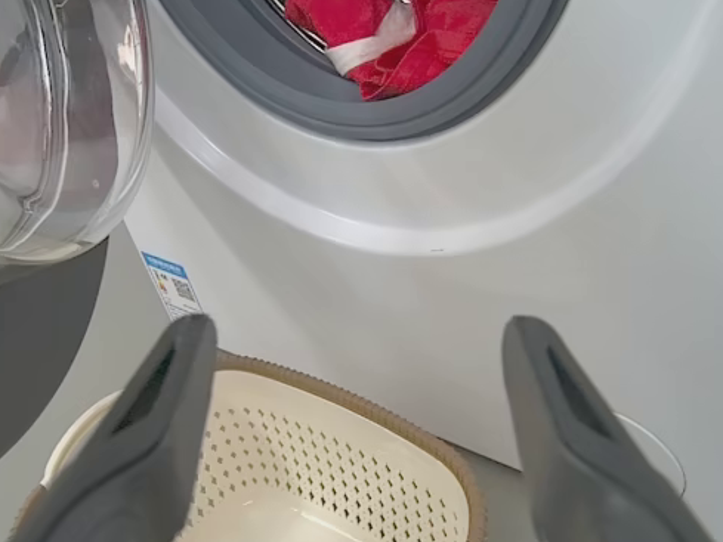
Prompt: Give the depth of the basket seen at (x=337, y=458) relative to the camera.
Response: 22.4 inches

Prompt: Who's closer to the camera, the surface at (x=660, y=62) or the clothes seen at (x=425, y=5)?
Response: the surface at (x=660, y=62)

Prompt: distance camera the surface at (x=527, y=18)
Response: 14.3 inches

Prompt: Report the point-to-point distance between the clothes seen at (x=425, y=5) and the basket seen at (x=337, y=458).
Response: 13.6 inches

